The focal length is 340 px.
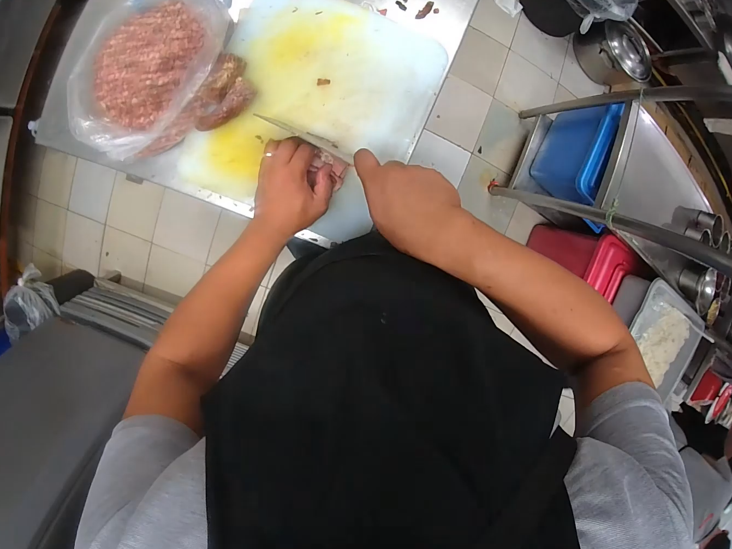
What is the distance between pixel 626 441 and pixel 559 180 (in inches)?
44.96

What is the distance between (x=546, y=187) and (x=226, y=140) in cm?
117.2

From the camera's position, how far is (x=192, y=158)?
467mm

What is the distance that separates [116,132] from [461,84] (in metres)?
1.30

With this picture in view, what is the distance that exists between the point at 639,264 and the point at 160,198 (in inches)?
77.16

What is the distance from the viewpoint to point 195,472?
0.16m

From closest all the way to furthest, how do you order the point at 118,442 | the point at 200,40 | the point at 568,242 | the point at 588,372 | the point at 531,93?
the point at 118,442 → the point at 588,372 → the point at 200,40 → the point at 531,93 → the point at 568,242

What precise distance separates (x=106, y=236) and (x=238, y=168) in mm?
1335

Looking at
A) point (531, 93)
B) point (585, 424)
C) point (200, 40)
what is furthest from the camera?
point (531, 93)

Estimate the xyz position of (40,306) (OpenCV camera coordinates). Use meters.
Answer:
(-1.284, 0.103, 0.861)

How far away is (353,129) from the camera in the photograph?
1.598 ft

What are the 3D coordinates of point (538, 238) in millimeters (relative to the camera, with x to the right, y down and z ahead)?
(862, -188, 1516)

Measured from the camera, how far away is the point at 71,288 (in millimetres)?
1058

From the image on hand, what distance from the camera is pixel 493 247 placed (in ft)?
1.03

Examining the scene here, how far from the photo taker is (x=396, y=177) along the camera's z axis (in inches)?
13.66

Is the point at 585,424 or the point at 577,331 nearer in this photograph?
the point at 585,424

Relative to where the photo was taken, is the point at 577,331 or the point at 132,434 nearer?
the point at 132,434

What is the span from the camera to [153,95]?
38.9 centimetres

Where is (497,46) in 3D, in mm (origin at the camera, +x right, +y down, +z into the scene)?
(620, -1031, 1176)

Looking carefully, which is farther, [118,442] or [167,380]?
[167,380]

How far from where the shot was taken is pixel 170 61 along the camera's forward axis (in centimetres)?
36.8

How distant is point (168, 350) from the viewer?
0.32m

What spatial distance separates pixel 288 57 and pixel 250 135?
0.14m
